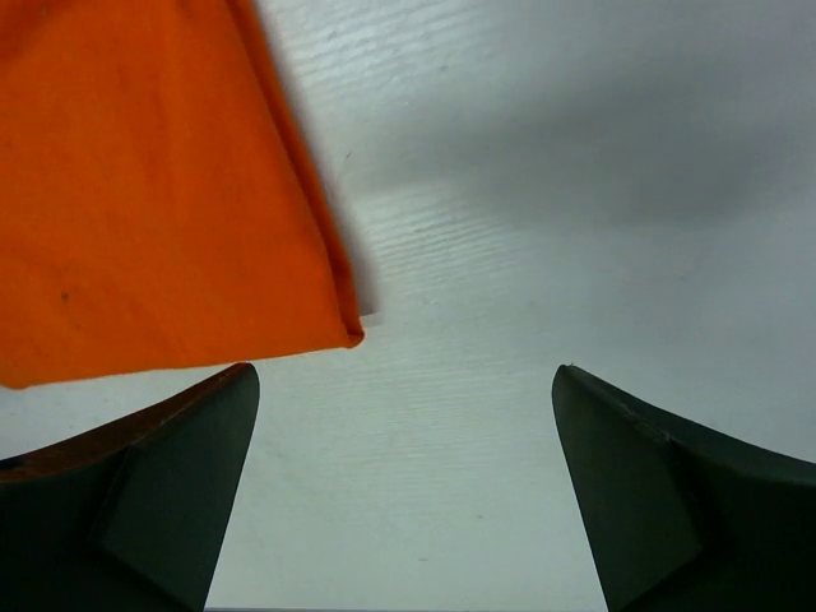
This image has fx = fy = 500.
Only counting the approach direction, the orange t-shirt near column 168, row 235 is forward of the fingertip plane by 8 cm.
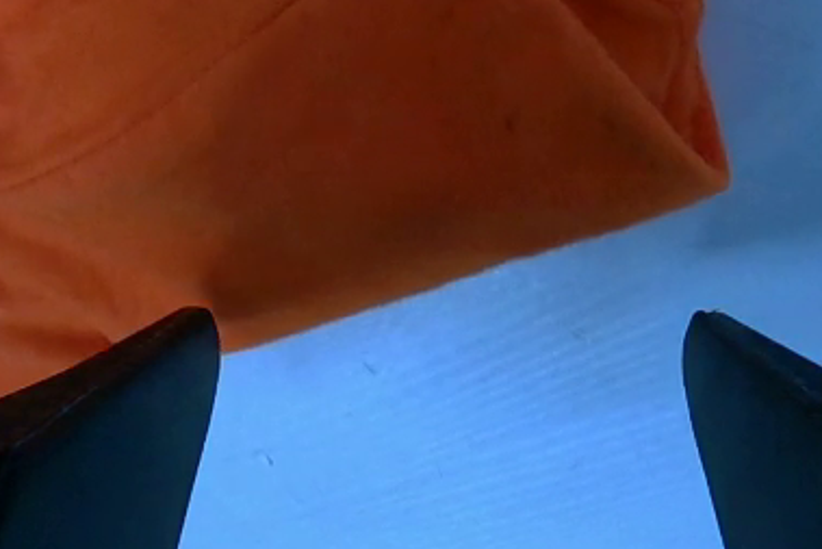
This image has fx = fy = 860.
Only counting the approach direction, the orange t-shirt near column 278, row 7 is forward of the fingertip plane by 2 cm.
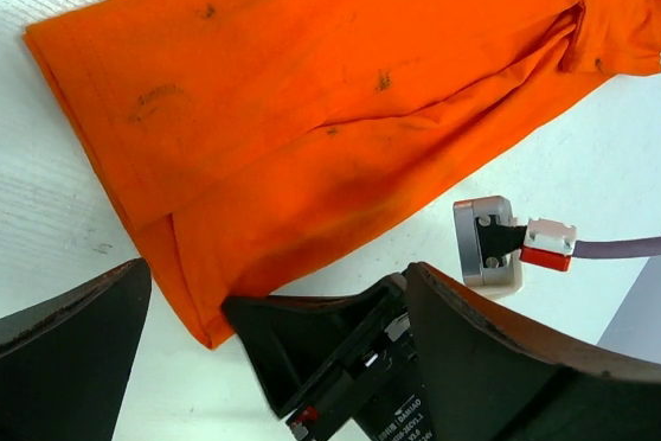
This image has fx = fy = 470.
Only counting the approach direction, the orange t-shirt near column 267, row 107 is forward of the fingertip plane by 13 cm.
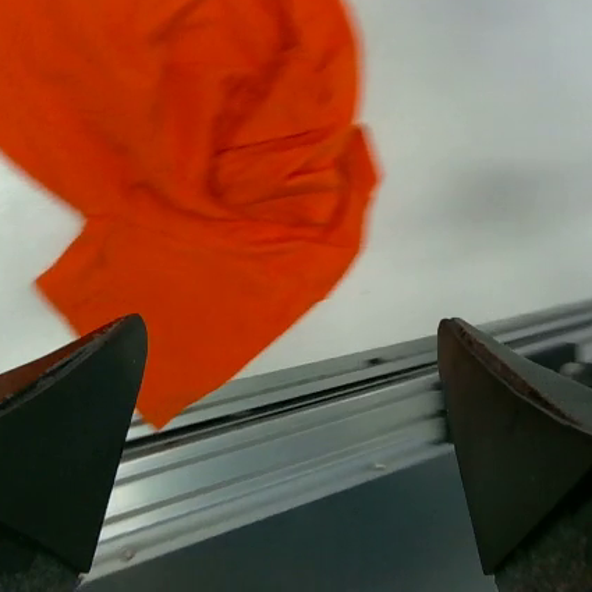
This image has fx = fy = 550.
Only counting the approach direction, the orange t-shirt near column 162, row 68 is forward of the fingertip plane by 28 cm.
